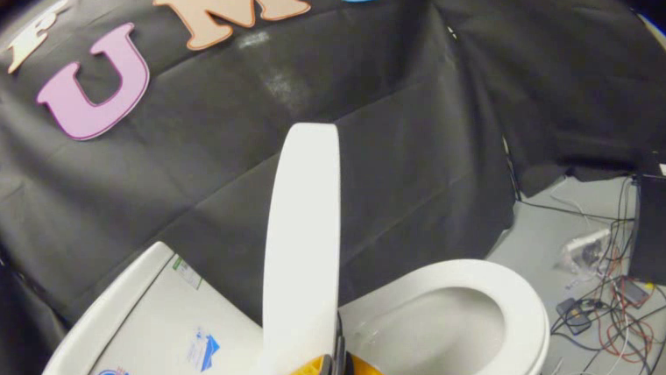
[request] Could you estimate how much farther the white tank near (159, 342) is from the camera than the white toilet lid near (301, 246), in centimetres? Number only.
[reply] 13.5
[request] Could you estimate how much farther point (448, 205) is from the camera than point (207, 193), in centimetres? Number only.
[reply] 24.8
[request] Could you estimate how much farther point (573, 201) is from the camera than point (179, 185), in centimetres? Number only.
[reply] 32.3
[request] Could you estimate how much farther point (505, 210) is from the camera than point (242, 357), in centimetres? Number only.
[reply] 58.4
[request] Need depth of point (296, 290) from the camera. Measure in centimetres. Number only.
[reply] 12.2
[request] How far is point (505, 210) away from the white tank near (159, 342), in centimetres? Number only.
[reply] 112.4
[request] Determine the distance from point (296, 290) to the white toilet lid near (301, 246). Measure in centimetres. Number only.
[reply] 2.4
